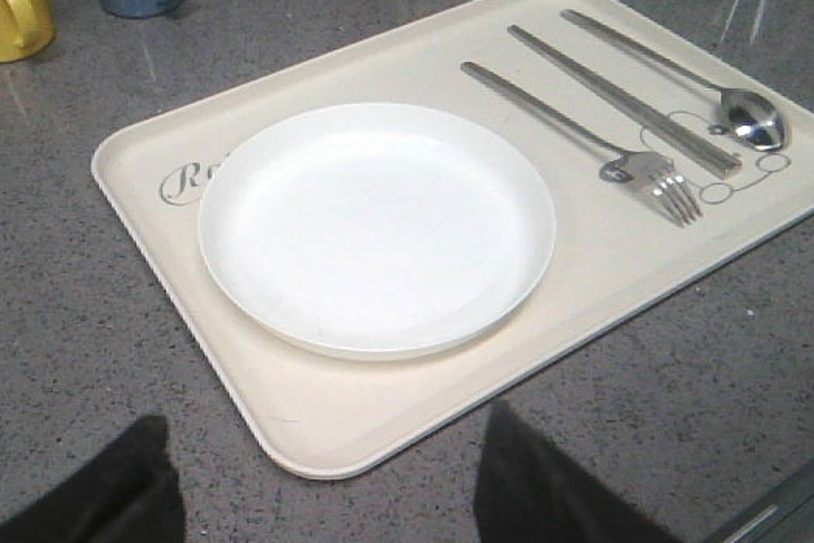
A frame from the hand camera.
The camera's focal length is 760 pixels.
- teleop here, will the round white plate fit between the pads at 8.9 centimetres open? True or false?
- False.
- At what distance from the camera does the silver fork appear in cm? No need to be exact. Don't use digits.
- Forty-three centimetres.
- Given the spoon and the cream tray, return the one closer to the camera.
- The cream tray.
